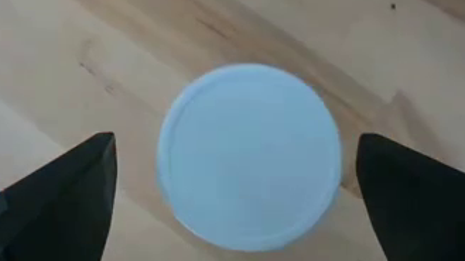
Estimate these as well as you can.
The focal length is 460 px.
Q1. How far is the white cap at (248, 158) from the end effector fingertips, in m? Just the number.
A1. 0.022

